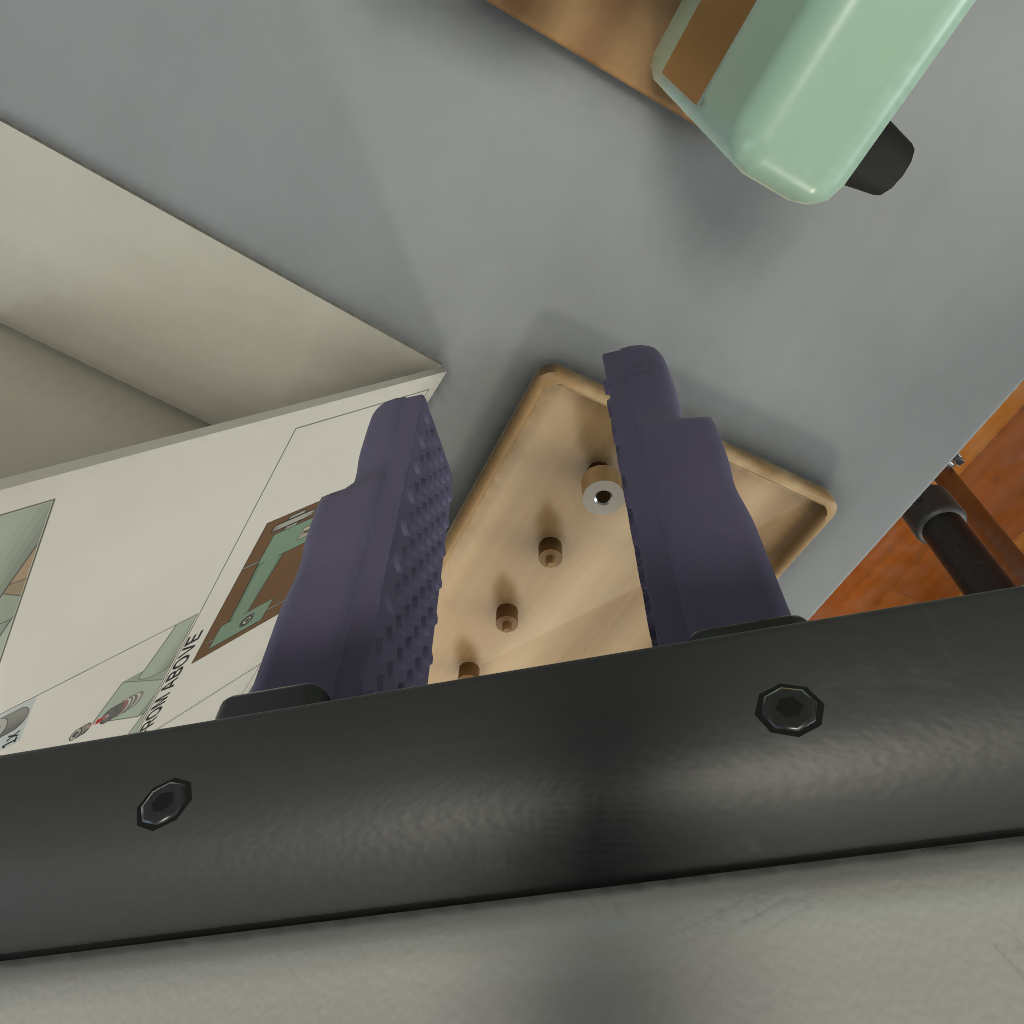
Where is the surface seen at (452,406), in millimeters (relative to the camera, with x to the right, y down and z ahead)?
(-27, -48, 365)

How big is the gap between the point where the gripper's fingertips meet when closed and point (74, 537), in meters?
0.139

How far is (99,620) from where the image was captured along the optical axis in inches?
10.27

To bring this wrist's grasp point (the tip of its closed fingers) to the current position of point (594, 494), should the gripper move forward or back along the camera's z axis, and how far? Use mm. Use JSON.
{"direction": "forward", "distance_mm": 206}

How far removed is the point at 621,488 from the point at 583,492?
0.017 m

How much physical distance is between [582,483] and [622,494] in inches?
0.77

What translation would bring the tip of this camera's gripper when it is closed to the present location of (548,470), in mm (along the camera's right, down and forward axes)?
(15, -2, 226)

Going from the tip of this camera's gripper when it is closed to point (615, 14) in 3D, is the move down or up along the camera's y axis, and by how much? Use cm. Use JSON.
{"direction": "up", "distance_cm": 14.8}

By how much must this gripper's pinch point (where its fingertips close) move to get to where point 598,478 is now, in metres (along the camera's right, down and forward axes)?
(0.036, 0.003, 0.204)

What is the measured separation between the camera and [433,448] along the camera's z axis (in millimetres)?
147

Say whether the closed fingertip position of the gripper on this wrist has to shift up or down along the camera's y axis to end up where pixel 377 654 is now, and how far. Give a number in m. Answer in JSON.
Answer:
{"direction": "down", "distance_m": 0.035}

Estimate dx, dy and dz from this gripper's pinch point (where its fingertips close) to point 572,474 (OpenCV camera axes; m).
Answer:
(0.027, 0.000, 0.228)

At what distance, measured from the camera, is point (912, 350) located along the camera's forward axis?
346mm

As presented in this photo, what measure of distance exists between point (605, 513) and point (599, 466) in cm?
2.2

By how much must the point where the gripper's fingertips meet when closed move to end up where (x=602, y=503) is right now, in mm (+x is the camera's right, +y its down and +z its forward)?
(39, 14, 210)

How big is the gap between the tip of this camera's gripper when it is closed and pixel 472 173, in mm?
192

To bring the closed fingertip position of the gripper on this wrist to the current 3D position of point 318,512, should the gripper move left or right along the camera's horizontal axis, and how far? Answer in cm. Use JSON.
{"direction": "left", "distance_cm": 3.2}

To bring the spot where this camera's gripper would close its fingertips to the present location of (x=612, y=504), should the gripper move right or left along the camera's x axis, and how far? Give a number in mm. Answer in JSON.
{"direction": "right", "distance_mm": 43}

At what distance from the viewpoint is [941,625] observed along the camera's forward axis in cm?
6.1

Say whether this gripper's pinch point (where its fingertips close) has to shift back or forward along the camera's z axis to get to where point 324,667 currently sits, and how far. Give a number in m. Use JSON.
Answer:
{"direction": "back", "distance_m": 0.059}
